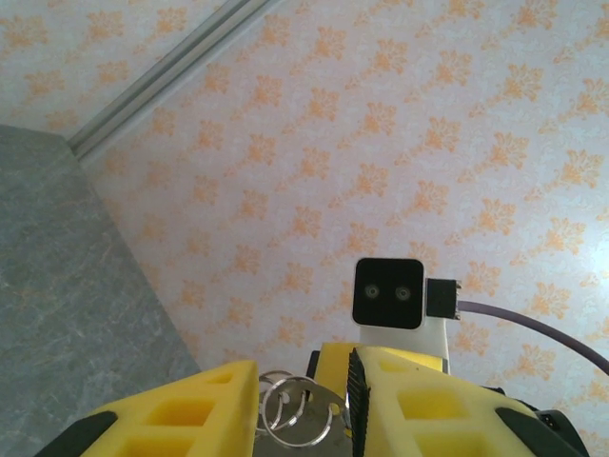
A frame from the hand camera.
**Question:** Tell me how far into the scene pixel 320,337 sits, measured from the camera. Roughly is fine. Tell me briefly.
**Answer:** About 24 in from the camera.

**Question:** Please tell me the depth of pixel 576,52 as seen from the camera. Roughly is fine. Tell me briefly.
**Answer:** Estimated at 20 in.

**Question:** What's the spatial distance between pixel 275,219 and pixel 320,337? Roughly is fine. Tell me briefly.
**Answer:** Looks like 8 in.

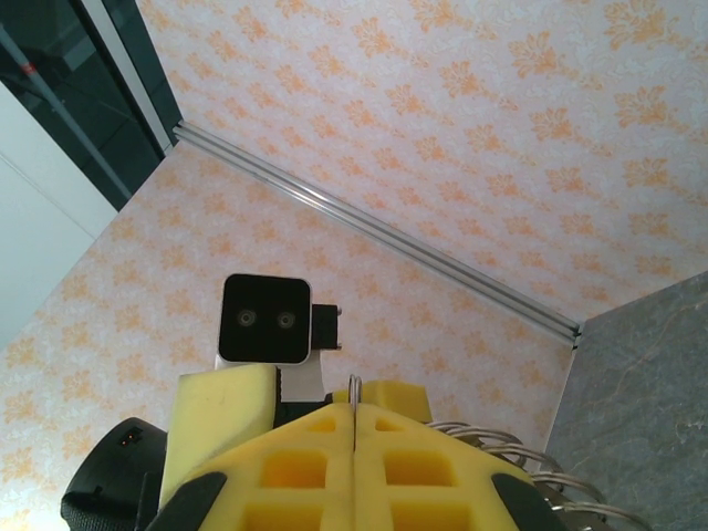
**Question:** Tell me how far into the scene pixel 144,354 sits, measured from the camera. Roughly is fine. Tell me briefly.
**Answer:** About 31 in from the camera.

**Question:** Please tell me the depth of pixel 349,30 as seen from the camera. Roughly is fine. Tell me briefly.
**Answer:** Estimated at 21 in.

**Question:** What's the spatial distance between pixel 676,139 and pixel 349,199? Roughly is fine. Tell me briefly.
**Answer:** Looks like 23 in.

